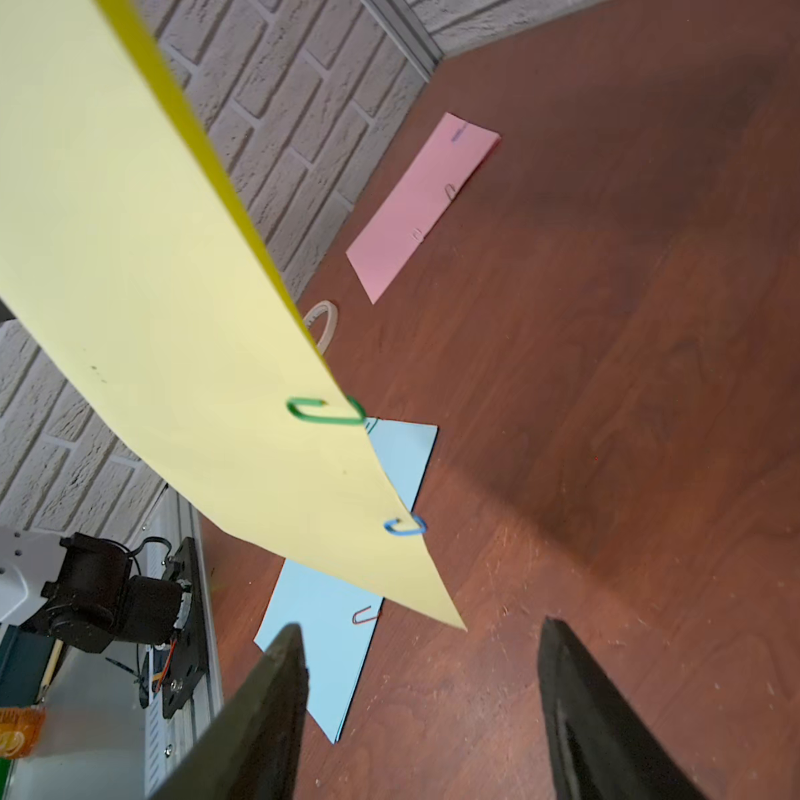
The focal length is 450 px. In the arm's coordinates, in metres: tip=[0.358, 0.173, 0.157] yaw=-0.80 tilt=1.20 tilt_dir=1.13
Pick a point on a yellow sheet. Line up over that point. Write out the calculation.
Yellow sheet: at (19, 107)
Going straight down, the gripper lands at: (663, 686)
Error right in the picture: about 0.008 m (measured parallel to the ground, though from here the point appears left of the landing spot)
Error up in the picture: about 0.053 m
Picture right, in the arm's axes = (cos(yaw), sin(yaw)) = (cos(-0.80), sin(-0.80)) = (0.697, -0.717)
Picture up, in the arm's axes = (-sin(yaw), cos(yaw)) = (0.717, 0.697)
Move = error right * picture right + error up * picture up = 0.008 * (0.697, -0.717) + 0.053 * (0.717, 0.697) = (0.044, 0.031) m
Target = tip + move = (0.358, 0.173) + (0.044, 0.031) = (0.402, 0.204) m
Distance to move = sqrt(0.044^2 + 0.031^2) = 0.054 m
Lined up before the move (within 0.02 m)? 0.054 >= 0.02, so no
